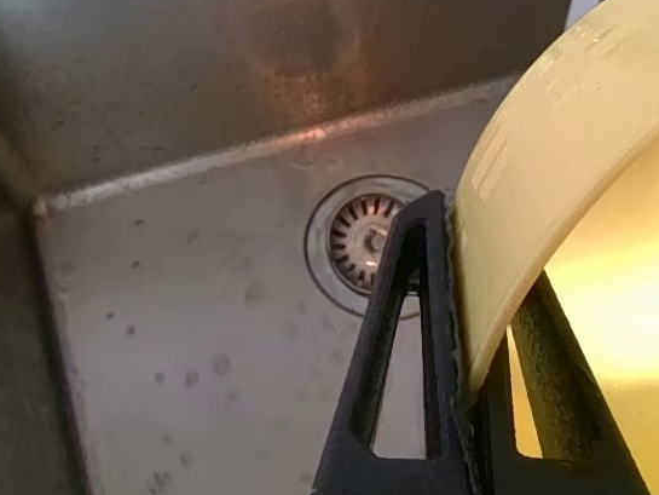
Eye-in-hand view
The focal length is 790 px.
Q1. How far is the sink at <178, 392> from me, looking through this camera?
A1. about 523 mm

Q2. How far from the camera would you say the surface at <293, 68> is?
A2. about 534 mm

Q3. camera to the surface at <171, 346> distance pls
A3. about 535 mm

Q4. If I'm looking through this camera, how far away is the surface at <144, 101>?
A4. about 514 mm

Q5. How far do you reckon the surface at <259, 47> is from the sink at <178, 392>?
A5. about 230 mm

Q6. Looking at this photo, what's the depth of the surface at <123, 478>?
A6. about 500 mm

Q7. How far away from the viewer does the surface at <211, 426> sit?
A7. about 515 mm

